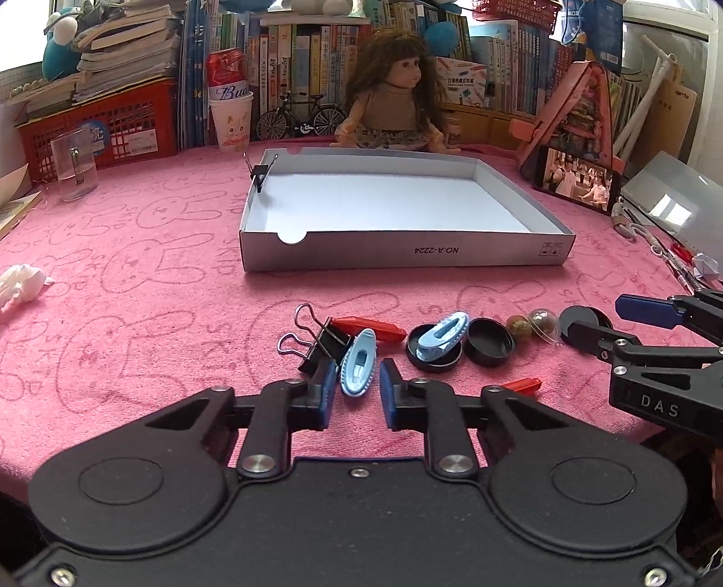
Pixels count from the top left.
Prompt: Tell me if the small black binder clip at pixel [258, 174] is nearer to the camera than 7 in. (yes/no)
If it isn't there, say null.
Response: no

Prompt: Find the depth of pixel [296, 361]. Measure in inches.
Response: about 7.5 in

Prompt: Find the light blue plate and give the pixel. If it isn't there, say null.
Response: null

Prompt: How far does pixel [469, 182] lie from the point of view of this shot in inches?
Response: about 17.9 in

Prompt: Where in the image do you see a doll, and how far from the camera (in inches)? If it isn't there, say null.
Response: [392, 100], 20.1 in

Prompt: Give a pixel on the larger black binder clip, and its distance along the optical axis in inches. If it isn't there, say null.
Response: [323, 346], 7.0 in

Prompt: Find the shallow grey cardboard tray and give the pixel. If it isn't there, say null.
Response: [397, 255]

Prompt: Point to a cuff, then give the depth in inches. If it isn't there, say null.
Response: null

